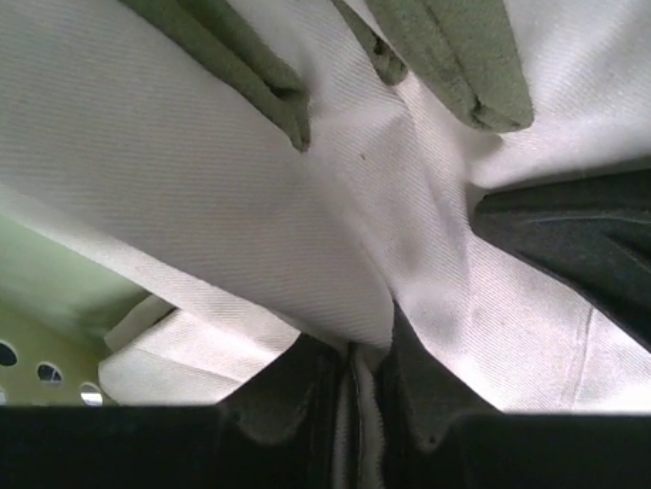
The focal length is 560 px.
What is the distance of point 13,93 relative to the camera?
0.297 ft

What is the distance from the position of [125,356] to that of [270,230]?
0.299 feet

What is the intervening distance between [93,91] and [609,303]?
11.2cm

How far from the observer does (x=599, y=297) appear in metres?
0.123

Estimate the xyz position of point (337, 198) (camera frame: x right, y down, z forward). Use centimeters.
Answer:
(0.3, -1.1, 12.9)

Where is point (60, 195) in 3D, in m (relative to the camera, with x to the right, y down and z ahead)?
(-0.044, -0.008, 0.095)

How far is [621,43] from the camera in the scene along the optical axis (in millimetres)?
90

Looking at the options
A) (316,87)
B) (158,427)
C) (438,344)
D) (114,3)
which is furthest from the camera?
(438,344)

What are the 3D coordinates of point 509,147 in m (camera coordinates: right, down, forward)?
(0.041, -0.021, 0.120)

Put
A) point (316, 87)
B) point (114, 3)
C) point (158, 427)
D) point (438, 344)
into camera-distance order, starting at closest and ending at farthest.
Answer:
point (158, 427), point (114, 3), point (316, 87), point (438, 344)

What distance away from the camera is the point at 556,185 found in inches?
4.65

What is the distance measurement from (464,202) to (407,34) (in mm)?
49

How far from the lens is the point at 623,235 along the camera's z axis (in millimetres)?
105

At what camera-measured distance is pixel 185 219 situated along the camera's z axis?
0.106 meters

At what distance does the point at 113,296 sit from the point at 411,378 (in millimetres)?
114

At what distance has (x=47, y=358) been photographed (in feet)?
0.546

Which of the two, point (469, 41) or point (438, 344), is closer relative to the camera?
point (469, 41)

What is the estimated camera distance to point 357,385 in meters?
0.106

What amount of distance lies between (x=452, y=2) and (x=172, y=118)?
0.053 meters

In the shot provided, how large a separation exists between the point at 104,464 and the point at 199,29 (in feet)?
0.279

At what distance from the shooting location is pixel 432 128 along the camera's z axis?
12.6 centimetres

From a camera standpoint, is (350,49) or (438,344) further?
(438,344)

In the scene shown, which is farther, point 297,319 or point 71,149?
point 297,319
